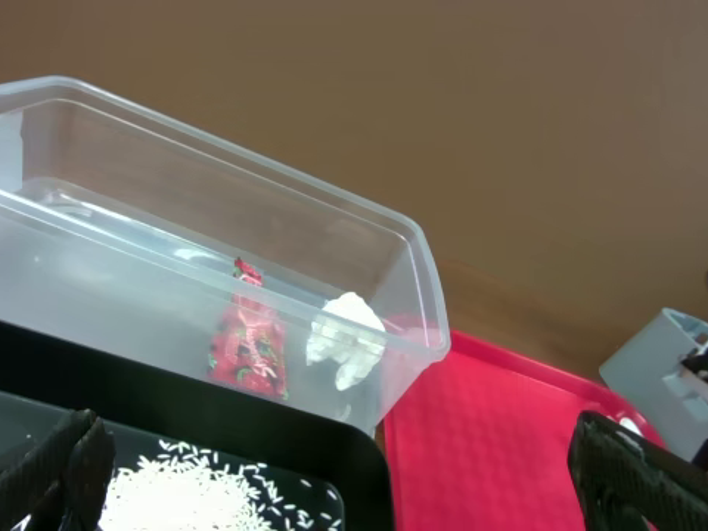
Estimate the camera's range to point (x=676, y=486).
0.066 metres
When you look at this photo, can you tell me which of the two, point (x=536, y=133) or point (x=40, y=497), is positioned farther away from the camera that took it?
Point (x=536, y=133)
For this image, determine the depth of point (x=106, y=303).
0.258 metres
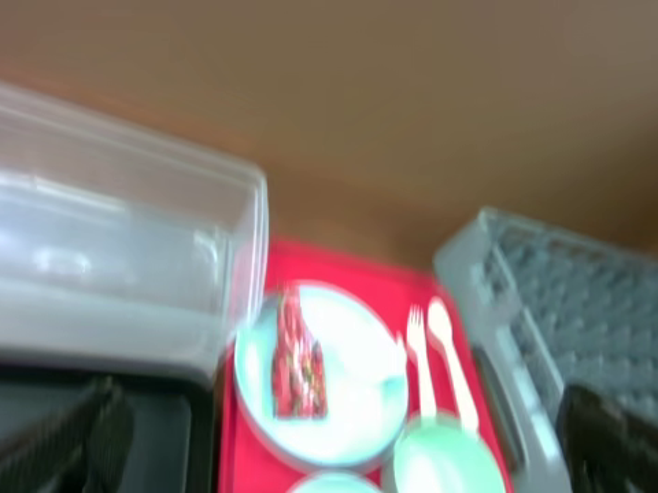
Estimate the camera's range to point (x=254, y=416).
0.372 metres
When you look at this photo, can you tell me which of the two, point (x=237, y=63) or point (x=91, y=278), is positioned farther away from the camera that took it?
Point (x=237, y=63)
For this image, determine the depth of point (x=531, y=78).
0.607 metres
